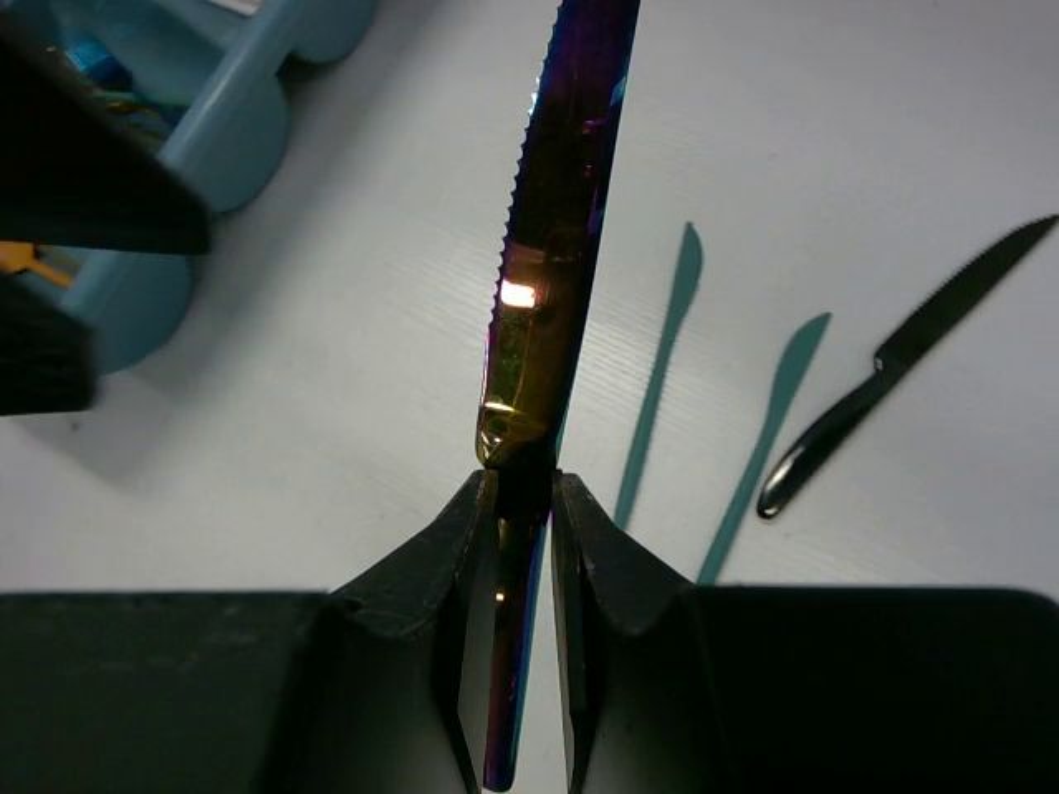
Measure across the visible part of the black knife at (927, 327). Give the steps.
Physical size: about 19.9 cm
Opposite edges: (758, 503), (1028, 223)
Size in the image = sqrt((1028 - 758)^2 + (503 - 223)^2) = 389 px
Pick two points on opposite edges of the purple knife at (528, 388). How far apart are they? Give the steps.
Physical size: about 1.9 cm
Opposite edges: (483, 381), (569, 395)
Size in the image = sqrt((569 - 483)^2 + (395 - 381)^2) = 87 px
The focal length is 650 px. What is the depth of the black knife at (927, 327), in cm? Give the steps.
Distance from the camera = focal length * physical size / size in the image = 650 * 19.9 / 389 = 33.3 cm
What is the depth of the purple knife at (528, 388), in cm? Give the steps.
Distance from the camera = focal length * physical size / size in the image = 650 * 1.9 / 87 = 14.2 cm
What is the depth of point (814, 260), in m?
0.348
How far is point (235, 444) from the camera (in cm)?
39.8
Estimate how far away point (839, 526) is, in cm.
31.3
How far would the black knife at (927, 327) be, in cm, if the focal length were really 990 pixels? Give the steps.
Distance from the camera = focal length * physical size / size in the image = 990 * 19.9 / 389 = 50.6 cm
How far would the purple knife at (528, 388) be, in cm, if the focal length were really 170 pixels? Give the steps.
Distance from the camera = focal length * physical size / size in the image = 170 * 1.9 / 87 = 3.7 cm
